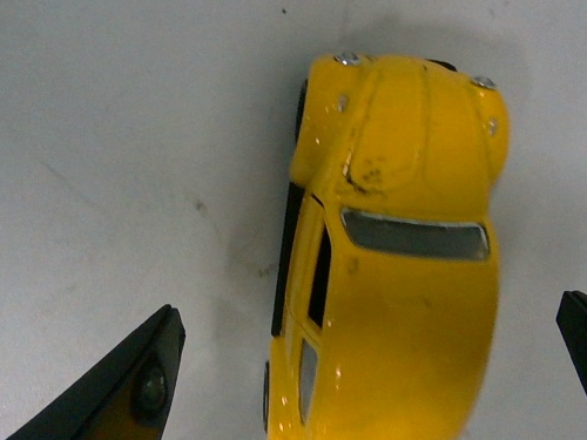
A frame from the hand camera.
distance camera pixel [500, 110]
Report lengths in cm. Roughly is fine. Digits only.
9
What is the distance between pixel [500, 110] and pixel [53, 428], measured point to point in cm? Roughly is fine. Digits only.
10
Check whether the distance from the camera to pixel [558, 162] is below 10 centimetres. (yes/no)
no
